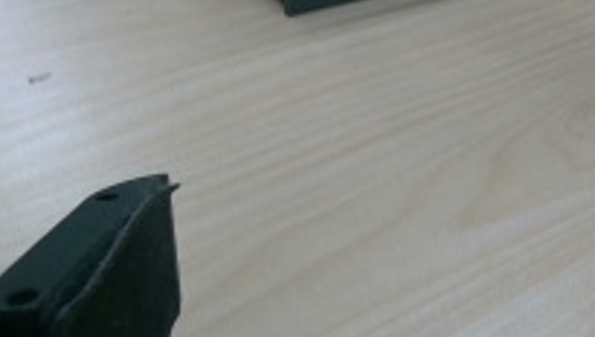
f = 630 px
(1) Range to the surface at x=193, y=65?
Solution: Depth: 28.2 centimetres.
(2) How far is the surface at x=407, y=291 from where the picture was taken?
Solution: I'd estimate 19.0 centimetres.
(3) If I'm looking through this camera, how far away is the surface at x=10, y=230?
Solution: 20.9 centimetres.
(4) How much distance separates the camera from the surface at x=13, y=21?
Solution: Maybe 30.6 centimetres.
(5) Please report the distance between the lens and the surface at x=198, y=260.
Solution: The surface at x=198, y=260 sits about 20.2 centimetres away.
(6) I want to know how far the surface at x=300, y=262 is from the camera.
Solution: I'd say 20.0 centimetres.
